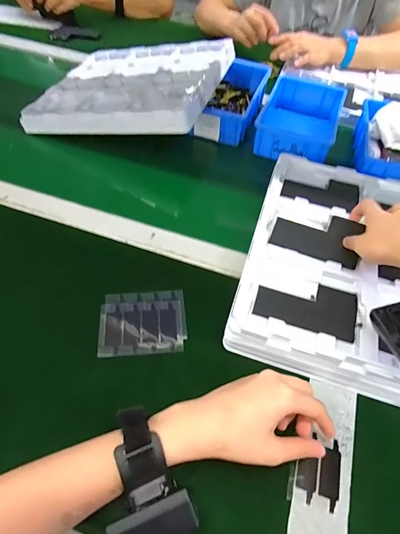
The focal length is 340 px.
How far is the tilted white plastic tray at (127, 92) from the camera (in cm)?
61.5
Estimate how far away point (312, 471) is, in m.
0.321
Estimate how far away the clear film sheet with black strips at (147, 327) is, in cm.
39.8
